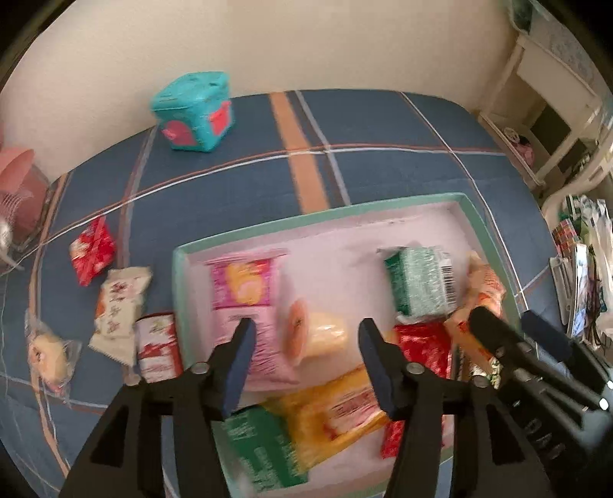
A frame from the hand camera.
Measured from the camera, is pixel <191, 291> farther than pixel <387, 353>? (Y/N)
=> Y
I'd like the distance from the camera to pixel <115, 328>. (in centimeters) Round it. Just the number.
=> 15
Looking at this photo, is pixel <162, 410> or pixel <322, 93> farther from where the picture was taken?
=> pixel <322, 93>
How far into the scene is pixel <107, 290>, counting from the camera? (in centimeters) Round it. Just the number.
=> 16
please estimate depth for pixel <452, 115>
(in centimeters) Round it. Just the number.
=> 32
